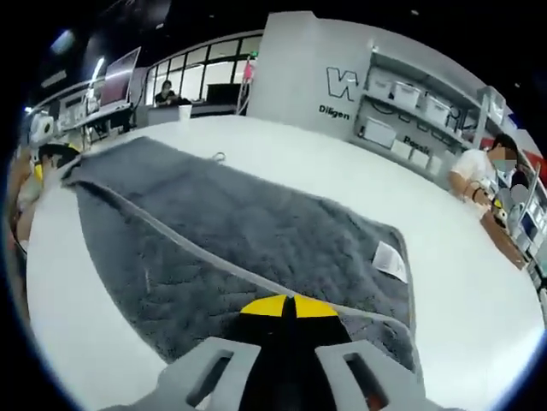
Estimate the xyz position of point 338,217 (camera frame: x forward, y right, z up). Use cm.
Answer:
(22.8, 7.3, -0.5)

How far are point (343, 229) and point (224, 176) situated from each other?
0.624ft

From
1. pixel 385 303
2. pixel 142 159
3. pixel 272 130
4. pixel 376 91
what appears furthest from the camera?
pixel 376 91

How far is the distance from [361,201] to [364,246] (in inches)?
5.24

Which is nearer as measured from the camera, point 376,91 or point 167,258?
point 167,258

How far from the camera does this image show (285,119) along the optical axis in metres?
2.536

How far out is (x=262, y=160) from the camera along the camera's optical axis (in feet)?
1.218

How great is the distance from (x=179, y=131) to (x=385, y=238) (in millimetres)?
682

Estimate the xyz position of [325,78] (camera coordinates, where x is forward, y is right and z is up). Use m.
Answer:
(2.039, 0.609, 1.948)

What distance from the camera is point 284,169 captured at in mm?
352

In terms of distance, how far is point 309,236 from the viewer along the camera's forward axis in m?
0.186

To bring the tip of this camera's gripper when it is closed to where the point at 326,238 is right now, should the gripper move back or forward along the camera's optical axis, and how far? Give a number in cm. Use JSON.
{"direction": "forward", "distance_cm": 6.0}

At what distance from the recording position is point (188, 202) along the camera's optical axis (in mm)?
199

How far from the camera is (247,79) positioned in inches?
85.24

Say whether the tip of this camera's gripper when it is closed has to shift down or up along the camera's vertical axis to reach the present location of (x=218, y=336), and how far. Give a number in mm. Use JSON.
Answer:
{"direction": "down", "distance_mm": 21}

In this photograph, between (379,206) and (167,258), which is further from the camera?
(379,206)

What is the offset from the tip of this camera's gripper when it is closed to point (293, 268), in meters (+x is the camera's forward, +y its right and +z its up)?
(0.020, -0.002, 0.009)

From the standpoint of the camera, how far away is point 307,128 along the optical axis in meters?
2.509

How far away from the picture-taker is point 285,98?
2365 millimetres

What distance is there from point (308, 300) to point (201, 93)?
498.7 centimetres

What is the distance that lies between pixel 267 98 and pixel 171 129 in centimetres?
237.1

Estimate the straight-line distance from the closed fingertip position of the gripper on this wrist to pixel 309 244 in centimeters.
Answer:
5.6

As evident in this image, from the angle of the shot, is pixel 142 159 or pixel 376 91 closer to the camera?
pixel 142 159

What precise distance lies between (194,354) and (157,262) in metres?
0.105

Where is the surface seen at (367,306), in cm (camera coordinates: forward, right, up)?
(12.1, 6.8, -7.6)

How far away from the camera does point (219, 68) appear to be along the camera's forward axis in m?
2.989

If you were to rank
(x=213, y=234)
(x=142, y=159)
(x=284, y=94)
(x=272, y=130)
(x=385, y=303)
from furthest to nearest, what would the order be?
(x=284, y=94) > (x=272, y=130) > (x=142, y=159) > (x=213, y=234) > (x=385, y=303)
